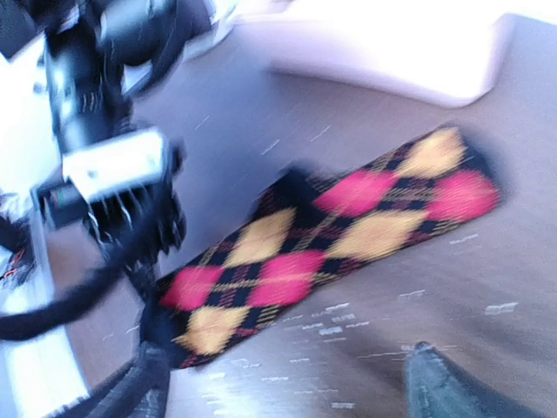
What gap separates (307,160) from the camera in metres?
0.245

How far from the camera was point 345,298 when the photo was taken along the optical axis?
6.72 inches

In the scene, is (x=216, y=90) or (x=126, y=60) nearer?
(x=126, y=60)

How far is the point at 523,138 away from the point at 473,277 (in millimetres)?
131

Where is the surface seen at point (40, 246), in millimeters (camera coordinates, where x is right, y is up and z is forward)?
(-376, -61, 348)

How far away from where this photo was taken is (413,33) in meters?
0.180

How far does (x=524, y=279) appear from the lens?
0.432 feet

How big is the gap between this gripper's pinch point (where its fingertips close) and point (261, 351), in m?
0.085

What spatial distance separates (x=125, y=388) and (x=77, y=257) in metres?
0.304

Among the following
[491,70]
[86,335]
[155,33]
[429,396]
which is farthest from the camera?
[86,335]

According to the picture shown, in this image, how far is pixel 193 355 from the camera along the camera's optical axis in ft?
0.576

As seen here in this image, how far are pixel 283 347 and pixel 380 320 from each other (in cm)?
6.0

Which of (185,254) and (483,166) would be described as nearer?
(483,166)

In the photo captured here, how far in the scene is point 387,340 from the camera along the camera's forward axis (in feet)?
0.482

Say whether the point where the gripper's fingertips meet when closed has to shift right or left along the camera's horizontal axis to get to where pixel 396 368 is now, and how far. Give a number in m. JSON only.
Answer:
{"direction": "right", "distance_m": 0.060}

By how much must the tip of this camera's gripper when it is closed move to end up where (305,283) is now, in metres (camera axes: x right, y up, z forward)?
(0.012, 0.007, 0.090)

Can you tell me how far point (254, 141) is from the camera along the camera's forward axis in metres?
0.284

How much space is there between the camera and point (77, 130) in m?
0.147

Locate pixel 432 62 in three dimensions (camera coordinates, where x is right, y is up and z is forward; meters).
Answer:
(0.118, 0.114, 0.192)

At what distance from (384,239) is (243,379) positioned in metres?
0.125

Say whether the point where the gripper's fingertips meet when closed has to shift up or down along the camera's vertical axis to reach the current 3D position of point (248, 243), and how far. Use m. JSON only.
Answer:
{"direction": "up", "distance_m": 0.028}

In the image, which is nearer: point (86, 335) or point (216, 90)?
point (86, 335)

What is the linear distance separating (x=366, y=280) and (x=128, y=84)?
193mm

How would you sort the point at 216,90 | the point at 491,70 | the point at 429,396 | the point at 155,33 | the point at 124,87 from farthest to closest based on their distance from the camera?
the point at 216,90 → the point at 491,70 → the point at 124,87 → the point at 155,33 → the point at 429,396

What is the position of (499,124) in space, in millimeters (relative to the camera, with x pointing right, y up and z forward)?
(182, 69, 195)

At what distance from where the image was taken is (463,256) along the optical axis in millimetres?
156

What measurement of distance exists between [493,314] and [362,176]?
13.1 centimetres
